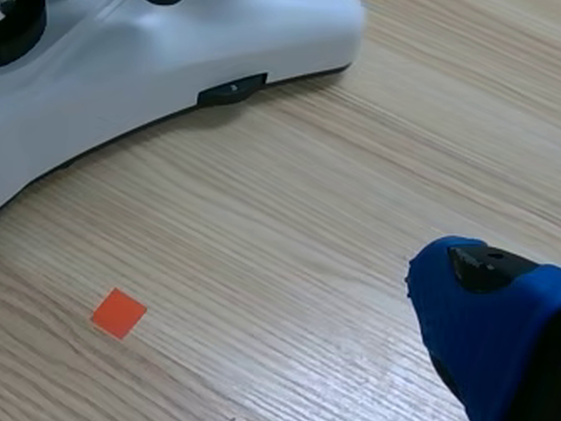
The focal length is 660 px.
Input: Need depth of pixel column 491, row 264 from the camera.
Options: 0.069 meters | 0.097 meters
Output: 0.097 meters
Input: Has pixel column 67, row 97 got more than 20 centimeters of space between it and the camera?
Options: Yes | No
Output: Yes
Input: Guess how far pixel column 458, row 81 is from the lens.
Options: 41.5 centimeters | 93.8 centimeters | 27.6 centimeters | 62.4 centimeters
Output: 41.5 centimeters
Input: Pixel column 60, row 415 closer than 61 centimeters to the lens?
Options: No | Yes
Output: Yes
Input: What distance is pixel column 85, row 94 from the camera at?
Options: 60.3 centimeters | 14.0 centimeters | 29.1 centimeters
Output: 29.1 centimeters
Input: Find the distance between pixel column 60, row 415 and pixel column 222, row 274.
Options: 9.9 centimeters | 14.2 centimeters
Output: 9.9 centimeters
